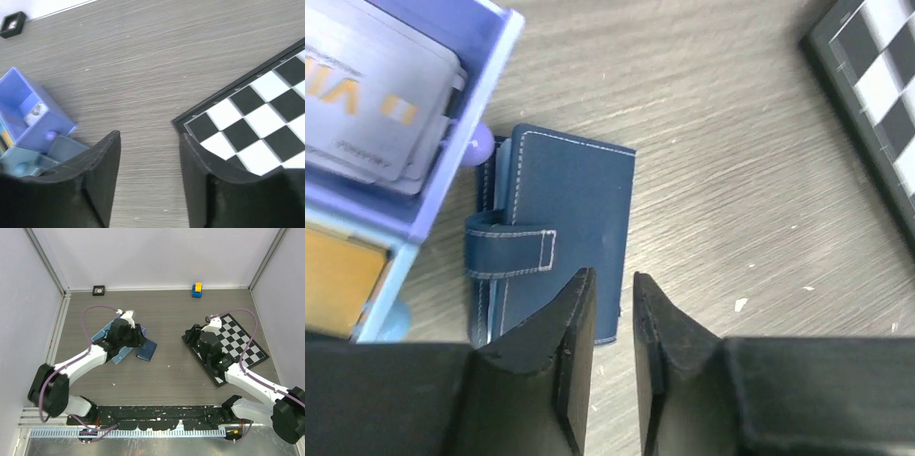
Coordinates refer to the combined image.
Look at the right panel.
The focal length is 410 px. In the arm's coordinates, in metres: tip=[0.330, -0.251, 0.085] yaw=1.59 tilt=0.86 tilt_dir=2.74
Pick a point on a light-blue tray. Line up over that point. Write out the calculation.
Light-blue tray: pixel (421, 223)
Going straight down, the gripper lands at: (568, 258)
Offset right in the picture: about -0.062 m
Offset up in the picture: about 0.023 m
Picture right, in the arm's axes = (cos(yaw), sin(yaw)) = (cos(1.59), sin(1.59)) = (-0.019, 1.000)
Picture up, in the arm's axes = (-sin(yaw), cos(yaw)) = (-1.000, -0.019)
Move = offset right * picture right + offset up * picture up = -0.062 * (-0.019, 1.000) + 0.023 * (-1.000, -0.019) = (-0.022, -0.062) m
Goal = tip + move = (0.330, -0.251) + (-0.022, -0.062) = (0.308, -0.313) m
Length of the move = sqrt((-0.022)^2 + (-0.062)^2) = 0.066 m
Lined up before the move (within 0.02 m)? 0.066 >= 0.02, so no
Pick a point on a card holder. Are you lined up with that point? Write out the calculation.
Card holder: pixel (550, 239)
Going straight down, the gripper lands at: (568, 258)
Offset right in the picture: about -0.010 m
Offset up in the picture: about 0.011 m
Picture right, in the arm's axes = (cos(yaw), sin(yaw)) = (cos(1.59), sin(1.59)) = (-0.019, 1.000)
Picture up, in the arm's axes = (-sin(yaw), cos(yaw)) = (-1.000, -0.019)
Move = offset right * picture right + offset up * picture up = -0.010 * (-0.019, 1.000) + 0.011 * (-1.000, -0.019) = (-0.011, -0.010) m
Goal = tip + move = (0.330, -0.251) + (-0.011, -0.010) = (0.319, -0.261) m
Length of the move = sqrt((-0.011)^2 + (-0.010)^2) = 0.015 m
Lined up (within 0.02 m)? 0.015 < 0.02, so yes
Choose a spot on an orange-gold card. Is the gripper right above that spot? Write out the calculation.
Orange-gold card: pixel (305, 275)
Going straight down, the gripper lands at: (568, 258)
Offset right in the picture: about -0.102 m
Offset up in the picture: about 0.000 m
Picture right, in the arm's axes = (cos(yaw), sin(yaw)) = (cos(1.59), sin(1.59)) = (-0.019, 1.000)
Picture up, in the arm's axes = (-sin(yaw), cos(yaw)) = (-1.000, -0.019)
Move = offset right * picture right + offset up * picture up = -0.102 * (-0.019, 1.000) + 0.000 * (-1.000, -0.019) = (0.002, -0.102) m
Goal = tip + move = (0.330, -0.251) + (0.002, -0.102) = (0.332, -0.353) m
Length of the move = sqrt(0.002^2 + (-0.102)^2) = 0.102 m
Lined up (within 0.02 m)? 0.102 >= 0.02, so no
